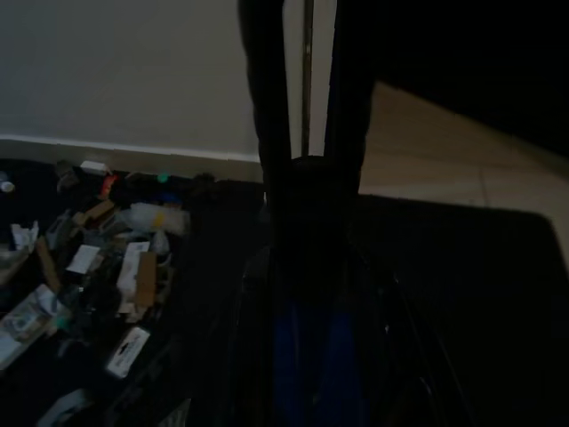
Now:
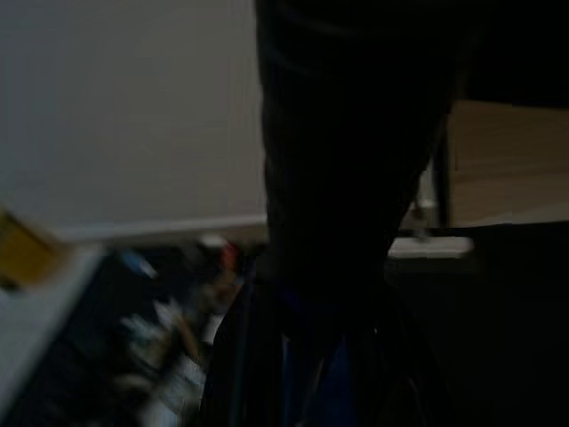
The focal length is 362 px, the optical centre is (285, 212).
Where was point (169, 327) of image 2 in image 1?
[25, 251]
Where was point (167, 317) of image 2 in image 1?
[26, 241]
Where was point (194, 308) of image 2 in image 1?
[61, 235]
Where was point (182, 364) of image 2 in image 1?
[39, 294]
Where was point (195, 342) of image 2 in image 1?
[56, 271]
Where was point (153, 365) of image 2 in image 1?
[0, 291]
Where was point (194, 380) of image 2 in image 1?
[49, 310]
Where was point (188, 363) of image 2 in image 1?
[47, 293]
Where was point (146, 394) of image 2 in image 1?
out of view
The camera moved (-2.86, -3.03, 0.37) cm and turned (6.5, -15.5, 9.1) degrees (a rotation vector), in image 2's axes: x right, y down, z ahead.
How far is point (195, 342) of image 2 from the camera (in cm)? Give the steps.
In image 1: (56, 271)
Lens distortion: small
Corrected for the turn = (56, 271) rotated by (-6.5, 15.5, -9.1) degrees = (185, 330)
Shift in y = 330 - 342 = -12 px
Pixels from centre = 330 - 212 = 118 px
Depth = (focal length * move down - pixels from centre * move ahead) / shift = (362 * (-3.03) - 118 * 0.37) / (-12) = (-1096.86 - 43.66) / (-12) = -1140.52 / (-12) = 95.0 cm
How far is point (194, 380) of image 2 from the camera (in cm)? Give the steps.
In image 1: (49, 310)
Lens distortion: small
Corrected for the turn = (49, 310) rotated by (-6.5, 15.5, -9.1) degrees = (183, 367)
Shift in y = 367 - 380 = -13 px
Pixels from centre = 367 - 212 = 155 px
Depth = (focal length * move down - pixels from centre * move ahead) / shift = (362 * (-3.03) - 155 * 0.37) / (-13) = (-1096.86 - 57.35) / (-13) = -1154.21 / (-13) = 88.8 cm
